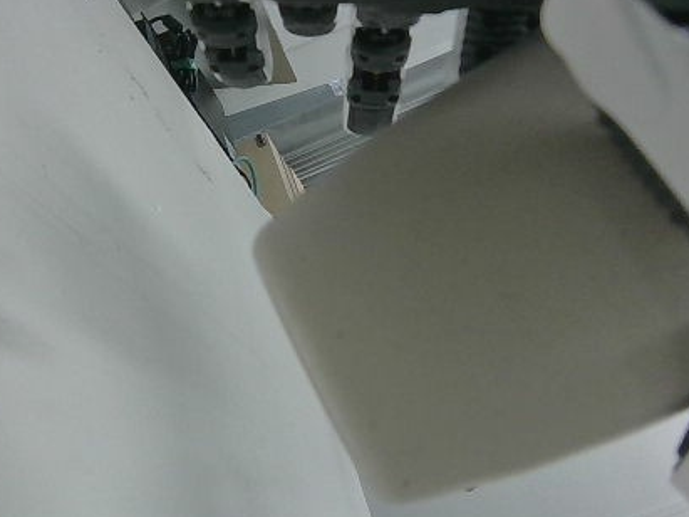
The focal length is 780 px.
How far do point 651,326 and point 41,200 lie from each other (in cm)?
40.6

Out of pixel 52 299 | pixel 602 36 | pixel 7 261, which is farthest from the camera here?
pixel 52 299

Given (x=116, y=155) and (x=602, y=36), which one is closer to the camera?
(x=602, y=36)

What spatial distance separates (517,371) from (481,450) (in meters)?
0.01

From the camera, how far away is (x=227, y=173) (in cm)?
111.2

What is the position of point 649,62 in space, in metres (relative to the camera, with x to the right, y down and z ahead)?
(0.031, -0.020, 0.079)

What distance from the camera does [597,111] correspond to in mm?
104

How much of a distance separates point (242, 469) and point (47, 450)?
0.32 meters

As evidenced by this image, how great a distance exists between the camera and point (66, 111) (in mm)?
541

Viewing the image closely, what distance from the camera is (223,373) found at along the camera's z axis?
700 millimetres

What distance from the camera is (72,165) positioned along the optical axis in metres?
0.51

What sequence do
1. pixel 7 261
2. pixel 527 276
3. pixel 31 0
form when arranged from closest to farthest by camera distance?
pixel 527 276
pixel 7 261
pixel 31 0

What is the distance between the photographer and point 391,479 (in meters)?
0.12

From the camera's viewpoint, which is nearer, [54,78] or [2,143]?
[2,143]

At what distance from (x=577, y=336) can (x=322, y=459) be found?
95.1cm

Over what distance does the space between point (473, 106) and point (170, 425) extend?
45.2cm

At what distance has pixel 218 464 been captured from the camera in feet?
1.96

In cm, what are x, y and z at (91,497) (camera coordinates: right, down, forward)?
(-12.3, 11.6, 38.0)

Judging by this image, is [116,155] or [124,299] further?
[116,155]

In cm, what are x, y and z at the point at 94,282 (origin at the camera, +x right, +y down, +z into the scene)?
(-15.6, 1.5, 47.9)

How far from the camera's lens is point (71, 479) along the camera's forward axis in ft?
1.20

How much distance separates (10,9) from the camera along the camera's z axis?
1.654ft

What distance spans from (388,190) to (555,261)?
0.03 m
